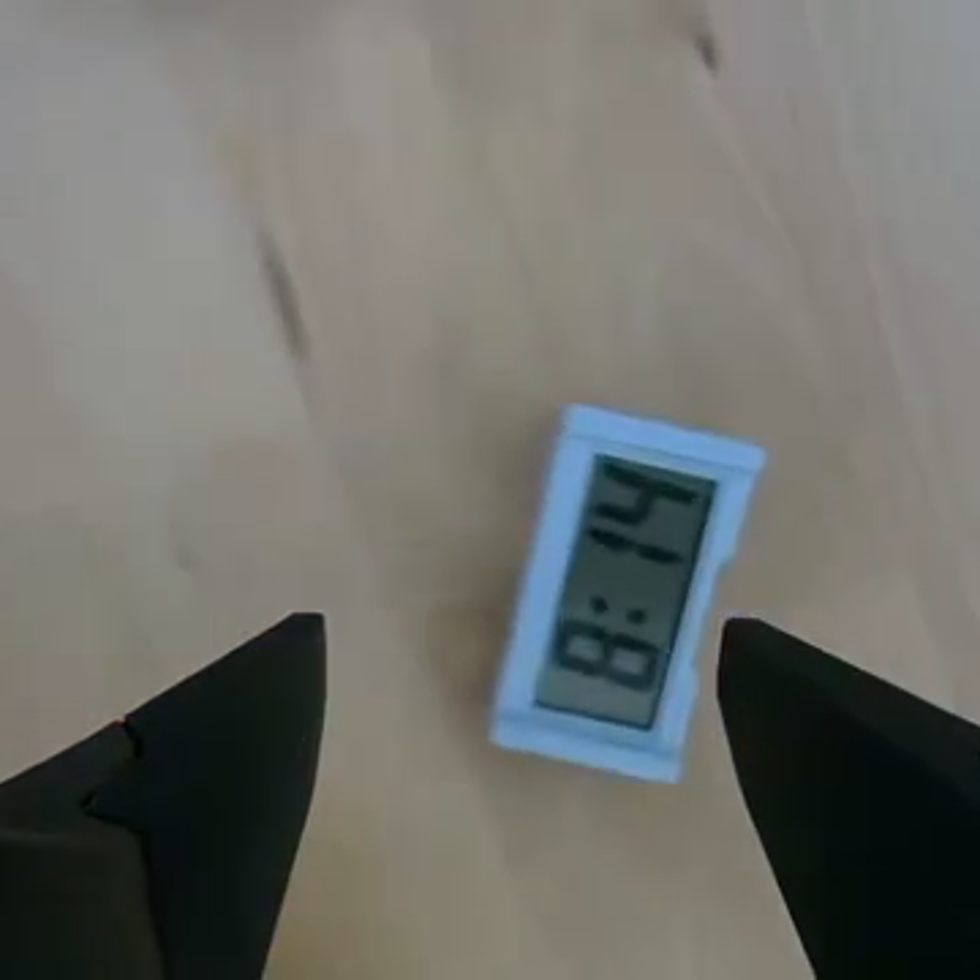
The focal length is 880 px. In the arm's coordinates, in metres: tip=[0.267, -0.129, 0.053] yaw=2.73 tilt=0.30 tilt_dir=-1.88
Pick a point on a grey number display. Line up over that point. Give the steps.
Grey number display: at (627, 592)
Spot straight below the gripper: (500, 575)
Offset right in the picture ≈ 0.023 m
Offset up in the picture ≈ -0.001 m
Picture right, in the arm's axes = (cos(yaw), sin(yaw)) = (cos(2.73), sin(2.73)) = (-0.916, 0.400)
Picture up, in the arm's axes = (-sin(yaw), cos(yaw)) = (-0.400, -0.916)
Move = offset right · picture right + offset up · picture up = 0.023 · (-0.916, 0.400) + (-0.001) · (-0.400, -0.916) = (-0.021, 0.010) m
Goal = tip + move = (0.267, -0.129) + (-0.021, 0.010) = (0.246, -0.119) m
Length of the move = √((-0.021)² + 0.010²) = 0.023 m
Lined up to begin with (within 0.02 m)? 0.023 ≥ 0.02, so no
